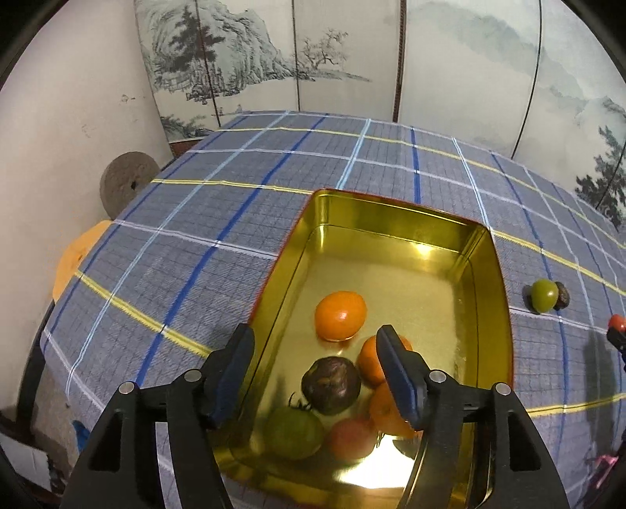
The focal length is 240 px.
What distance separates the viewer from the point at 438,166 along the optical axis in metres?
0.34

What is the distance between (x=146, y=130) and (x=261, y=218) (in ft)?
5.21

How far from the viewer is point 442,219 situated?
20.2 centimetres

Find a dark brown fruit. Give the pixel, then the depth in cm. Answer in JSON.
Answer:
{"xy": [331, 386], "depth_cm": 13.4}

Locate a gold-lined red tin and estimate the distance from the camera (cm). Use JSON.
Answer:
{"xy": [395, 219], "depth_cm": 22.1}

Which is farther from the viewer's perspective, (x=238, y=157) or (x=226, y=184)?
(x=238, y=157)

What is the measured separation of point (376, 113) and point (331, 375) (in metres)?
0.92

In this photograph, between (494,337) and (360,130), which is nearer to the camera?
(494,337)

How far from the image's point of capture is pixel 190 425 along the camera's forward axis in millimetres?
50

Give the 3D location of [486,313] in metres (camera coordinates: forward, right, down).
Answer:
(0.165, 0.148, 0.042)

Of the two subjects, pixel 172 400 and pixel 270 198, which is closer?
pixel 172 400

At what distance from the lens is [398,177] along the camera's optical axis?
31.7 centimetres

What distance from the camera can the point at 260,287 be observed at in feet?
0.70

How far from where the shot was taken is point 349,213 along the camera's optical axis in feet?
0.76

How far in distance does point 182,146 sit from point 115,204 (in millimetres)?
603

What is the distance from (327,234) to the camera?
0.24 meters

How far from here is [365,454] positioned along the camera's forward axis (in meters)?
0.11

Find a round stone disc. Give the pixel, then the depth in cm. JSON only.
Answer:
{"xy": [127, 184], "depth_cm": 107.4}

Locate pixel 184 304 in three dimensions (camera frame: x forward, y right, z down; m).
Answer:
(0.202, -0.122, 0.038)

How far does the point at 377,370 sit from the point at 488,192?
34.7 cm
